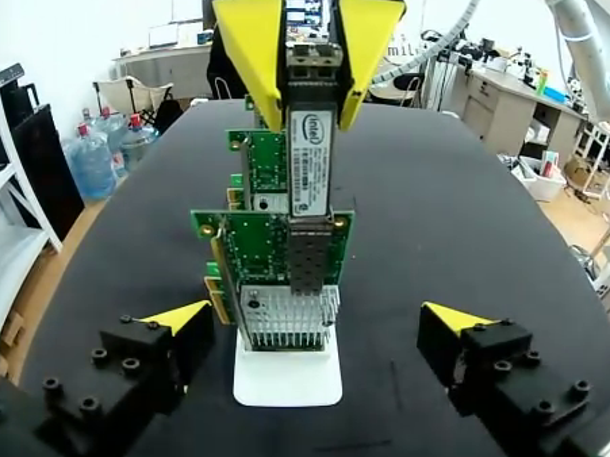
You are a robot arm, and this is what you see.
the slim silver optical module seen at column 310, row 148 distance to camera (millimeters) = 90
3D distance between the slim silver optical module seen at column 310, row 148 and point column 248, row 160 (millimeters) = 94
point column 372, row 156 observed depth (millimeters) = 454
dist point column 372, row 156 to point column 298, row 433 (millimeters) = 411
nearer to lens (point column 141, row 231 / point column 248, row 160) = point column 248, row 160
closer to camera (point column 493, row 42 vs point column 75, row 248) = point column 75, row 248
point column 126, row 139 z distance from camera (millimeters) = 1324
